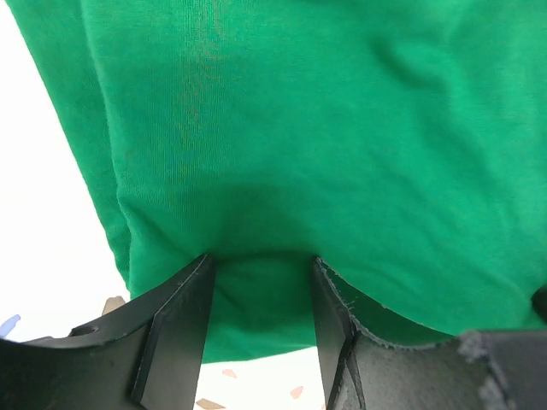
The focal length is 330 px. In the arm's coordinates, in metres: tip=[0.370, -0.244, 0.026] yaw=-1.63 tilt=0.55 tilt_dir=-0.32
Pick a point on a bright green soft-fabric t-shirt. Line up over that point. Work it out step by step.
Bright green soft-fabric t-shirt: at (262, 134)
Spot straight below the gripper: (259, 258)
Gap right in the picture ≈ 0.002 m
Gap up in the picture ≈ 0.055 m
Picture right, in the arm's axes = (cos(yaw), sin(yaw)) = (cos(-1.63), sin(-1.63)) = (-0.059, -0.998)
Picture up, in the arm's axes = (-sin(yaw), cos(yaw)) = (0.998, -0.059)
Move = gap right × picture right + gap up × picture up = 0.002 × (-0.059, -0.998) + 0.055 × (0.998, -0.059) = (0.055, -0.005) m
New position = tip + move = (0.370, -0.244) + (0.055, -0.005) = (0.425, -0.249) m
Distance to move = √(0.055² + (-0.005)²) = 0.055 m
Lined up to begin with (within 0.02 m)? 0.055 ≥ 0.02, so no
